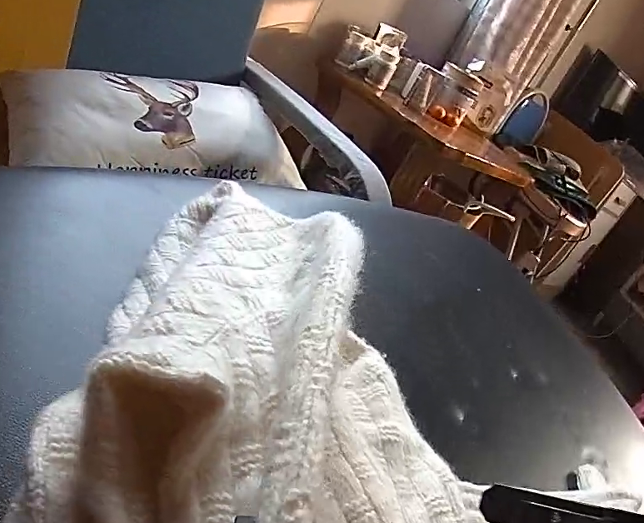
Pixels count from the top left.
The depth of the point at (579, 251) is 2.197 metres.
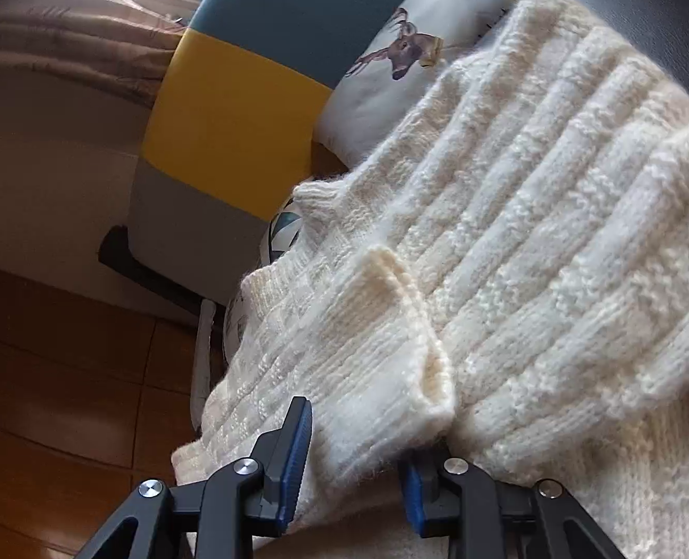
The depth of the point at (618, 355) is 0.047 metres.
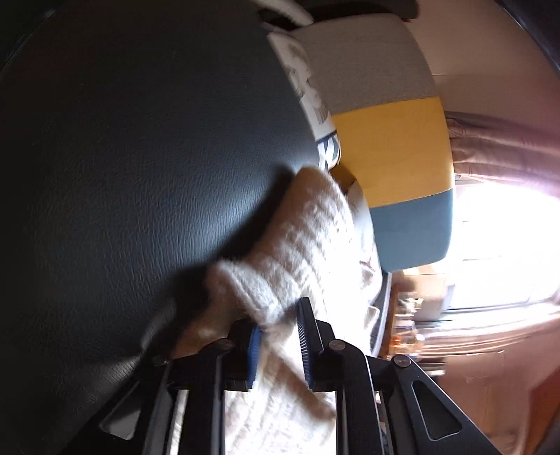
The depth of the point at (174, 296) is 0.100 metres.
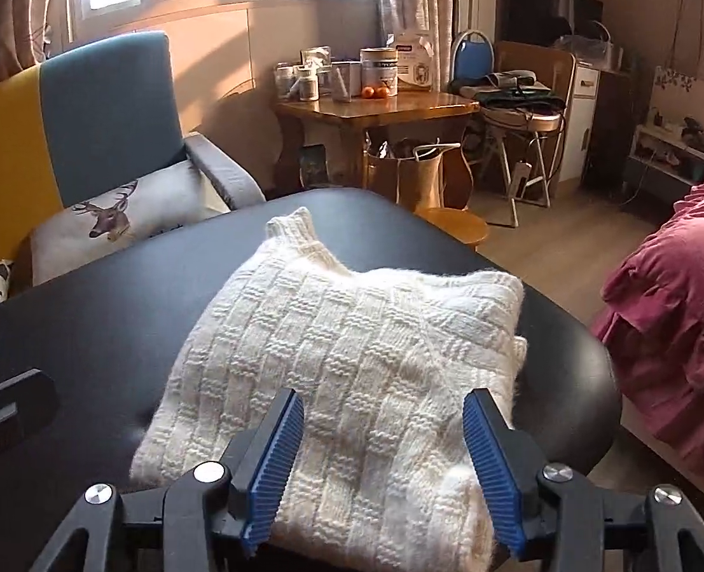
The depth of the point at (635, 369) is 0.575 metres.
